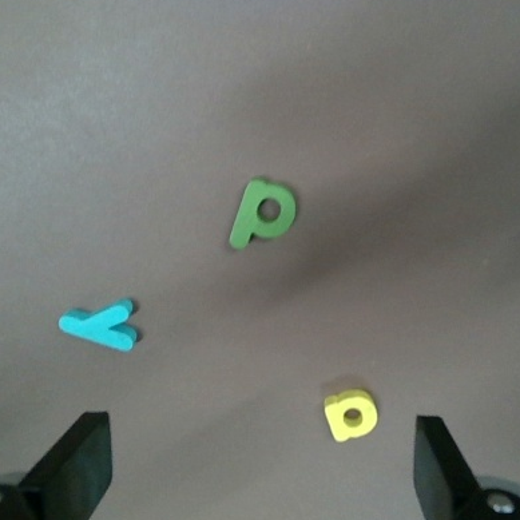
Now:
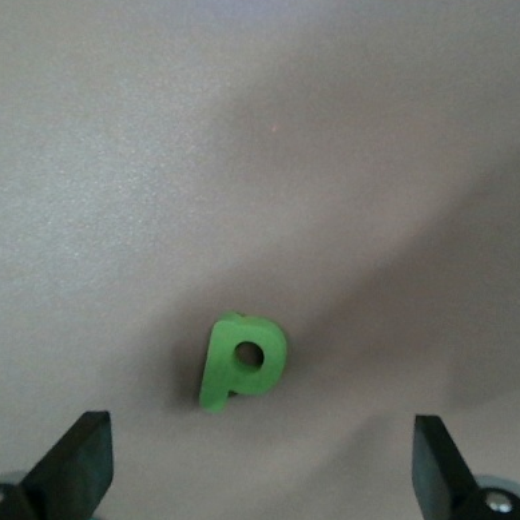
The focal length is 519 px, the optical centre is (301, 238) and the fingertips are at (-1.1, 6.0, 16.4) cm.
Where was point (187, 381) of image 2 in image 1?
[220, 226]
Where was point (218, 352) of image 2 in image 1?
[247, 205]
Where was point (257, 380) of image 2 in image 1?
[274, 227]
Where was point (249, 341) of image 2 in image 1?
[271, 197]
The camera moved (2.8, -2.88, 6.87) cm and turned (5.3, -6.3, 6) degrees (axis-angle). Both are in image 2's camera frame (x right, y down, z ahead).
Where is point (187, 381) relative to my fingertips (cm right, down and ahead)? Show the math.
Match in image 1: (220, 226)
Lens distortion: small
With the camera's turn undone = (220, 226) rotated by (-5.3, 6.3, -6) degrees = (279, 279)
Disparity in y = 279 − 381 = -102 px
Pixels from centre = 279 − 238 = 41 px
Depth = (focal length × move down − pixels from centre × move ahead) ÷ disparity = (519 × (-2.88) − 41 × 6.87) ÷ (-102) = (-1494.72 − 281.67) ÷ (-102) = -1776.39 ÷ (-102) = 17.4 cm
Right of the camera = (x − centre x) × depth ÷ focal length = (187 − 301) × 17.4 ÷ 519 = -3.8 cm
Down from the camera = (y − centre y) × depth ÷ focal length = (381 − 238) × 17.4 ÷ 519 = 4.8 cm
From the fingertips = (right, down, depth) − fingertips = (-3.8, 4.8, 17.4) − (-1.1, 6.0, 16.4) = (-2.7, -1.2, 1.0) cm
Between the fingers? maybe
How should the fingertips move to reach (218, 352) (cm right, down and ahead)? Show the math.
Match in image 1: (247, 205)
Lens distortion: small
With the camera's turn undone = (247, 205) rotated by (-5.3, 6.3, -6) degrees = (304, 256)
Disparity in y = 256 − 352 = -96 px
Pixels from centre = 256 − 238 = 18 px
Depth = (focal length × move down − pixels from centre × move ahead) ÷ disparity = (519 × (-2.88) − 18 × 6.87) ÷ (-96) = (-1494.72 − 123.66) ÷ (-96) = -1618.38 ÷ (-96) = 16.9 cm
Right of the camera = (x − centre x) × depth ÷ focal length = (218 − 301) × 16.9 ÷ 519 = -2.7 cm
Down from the camera = (y − centre y) × depth ÷ focal length = (352 − 238) × 16.9 ÷ 519 = 3.7 cm
From the fingertips = (right, down, depth) − fingertips = (-2.7, 3.7, 16.9) − (-1.1, 6.0, 16.4) = (-1.6, -2.3, 0.5) cm
Between the fingers? no
